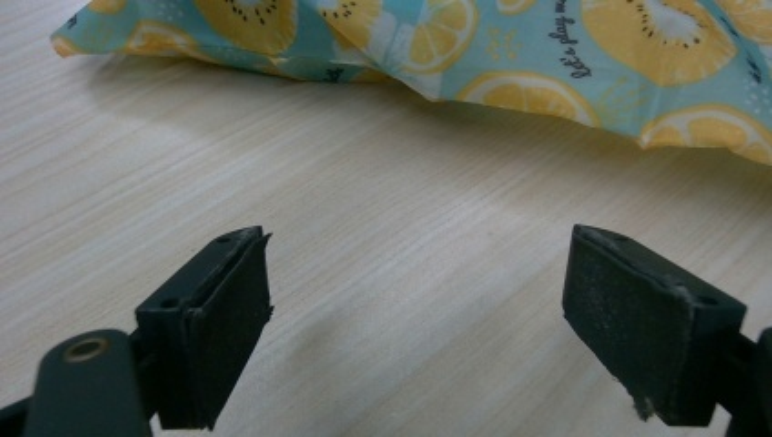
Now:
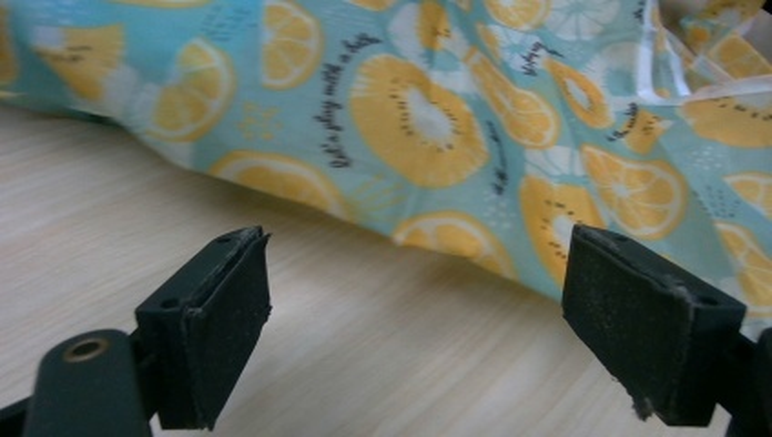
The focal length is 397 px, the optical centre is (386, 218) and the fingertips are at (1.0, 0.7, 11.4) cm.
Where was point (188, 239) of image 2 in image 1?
[427, 167]
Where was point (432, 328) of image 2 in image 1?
[674, 232]
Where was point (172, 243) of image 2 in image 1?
[414, 170]
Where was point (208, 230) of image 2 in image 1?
[440, 158]
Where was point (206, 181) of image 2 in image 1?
[437, 114]
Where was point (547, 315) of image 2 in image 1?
out of view
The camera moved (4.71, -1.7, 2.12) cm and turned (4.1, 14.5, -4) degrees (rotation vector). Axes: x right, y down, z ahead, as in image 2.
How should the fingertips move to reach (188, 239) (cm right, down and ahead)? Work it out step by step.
In image 1: (427, 167)
Lens distortion: small
Corrected for the turn = (427, 167) rotated by (-4.1, -14.5, 4) degrees = (329, 195)
Parallax in x = 329 - 188 = 141 px
Pixels from centre = 329 - 386 = -57 px
Depth = (focal length * move right - pixels from centre * move ahead) / parallax = (397 * 4.71 - (-57) * 2.12) / 141 = (1869.87 - (-120.84)) / 141 = 1990.71 / 141 = 14.1 cm
Right of the camera = (x - centre x) * depth / focal length = (188 - 386) * 14.1 / 397 = -7.0 cm
Down from the camera = (y - centre y) * depth / focal length = (239 - 218) * 14.1 / 397 = 0.7 cm
Offset = (right, down, depth) - fingertips = (-7.0, 0.7, 14.1) - (1.0, 0.7, 11.4) = (-8.0, 0.0, 2.7) cm
If I closed now, would that point be between the fingertips? no
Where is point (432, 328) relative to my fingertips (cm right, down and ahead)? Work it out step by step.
In image 1: (674, 232)
Lens distortion: small
Corrected for the turn = (674, 232) rotated by (-4.1, -14.5, 4) degrees = (541, 271)
Parallax in x = 541 - 432 = 109 px
Pixels from centre = 541 - 386 = 155 px
Depth = (focal length * move right - pixels from centre * move ahead) / parallax = (397 * 4.71 - 155 * 2.12) / 109 = (1869.87 - 328.6) / 109 = 1541.27 / 109 = 14.1 cm
Right of the camera = (x - centre x) * depth / focal length = (432 - 386) * 14.1 / 397 = 1.6 cm
Down from the camera = (y - centre y) * depth / focal length = (328 - 218) * 14.1 / 397 = 3.9 cm
Offset = (right, down, depth) - fingertips = (1.6, 3.9, 14.1) - (1.0, 0.7, 11.4) = (0.6, 3.2, 2.7) cm
If I closed now, would that point be between the fingertips? no
